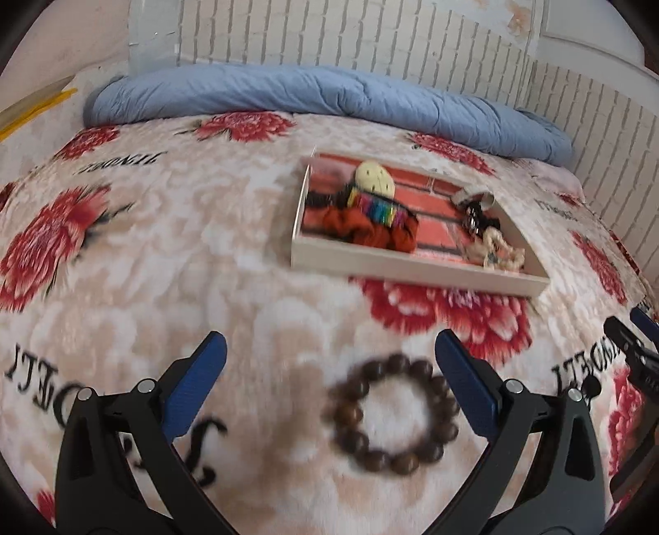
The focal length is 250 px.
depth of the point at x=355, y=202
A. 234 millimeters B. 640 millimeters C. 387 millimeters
A
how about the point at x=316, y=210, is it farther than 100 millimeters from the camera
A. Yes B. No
A
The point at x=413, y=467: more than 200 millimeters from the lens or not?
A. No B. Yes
A
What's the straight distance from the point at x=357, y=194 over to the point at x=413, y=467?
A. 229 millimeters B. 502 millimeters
A
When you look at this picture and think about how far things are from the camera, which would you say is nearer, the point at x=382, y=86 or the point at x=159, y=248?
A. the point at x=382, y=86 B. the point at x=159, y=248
B
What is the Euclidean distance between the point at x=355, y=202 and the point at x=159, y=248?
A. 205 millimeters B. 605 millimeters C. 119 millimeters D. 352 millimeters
A
